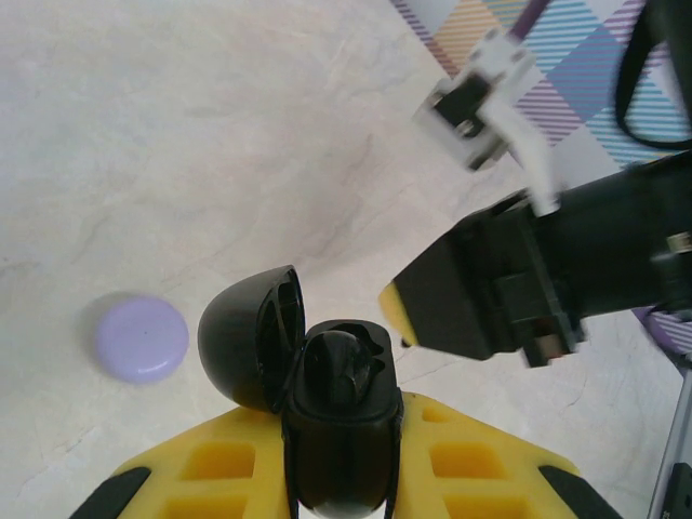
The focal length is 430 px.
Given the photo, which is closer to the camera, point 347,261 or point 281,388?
point 281,388

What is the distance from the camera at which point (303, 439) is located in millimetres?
69

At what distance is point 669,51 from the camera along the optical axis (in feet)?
0.408

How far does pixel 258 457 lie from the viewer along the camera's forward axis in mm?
63

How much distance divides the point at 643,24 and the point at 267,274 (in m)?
0.154

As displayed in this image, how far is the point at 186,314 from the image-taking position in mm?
271

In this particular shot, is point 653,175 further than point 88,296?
No

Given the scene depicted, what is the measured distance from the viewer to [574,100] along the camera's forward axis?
0.592m

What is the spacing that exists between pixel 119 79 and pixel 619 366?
1.923 ft

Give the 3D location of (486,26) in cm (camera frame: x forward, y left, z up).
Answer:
(63.5, -22.1, 35.4)

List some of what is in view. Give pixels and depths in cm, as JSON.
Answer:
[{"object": "black charging case", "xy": [338, 372], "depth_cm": 7.0}, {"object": "closed lilac case", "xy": [141, 340], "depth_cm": 23.3}]

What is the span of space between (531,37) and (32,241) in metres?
0.653

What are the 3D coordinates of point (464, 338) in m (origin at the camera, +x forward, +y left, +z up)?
(0.193, -0.057, -0.035)

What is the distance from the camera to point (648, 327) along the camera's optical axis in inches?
24.69

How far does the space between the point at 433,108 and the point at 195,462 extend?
0.168 metres

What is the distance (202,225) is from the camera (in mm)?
306

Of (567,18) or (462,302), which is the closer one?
(462,302)

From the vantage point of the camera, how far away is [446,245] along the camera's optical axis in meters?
0.186
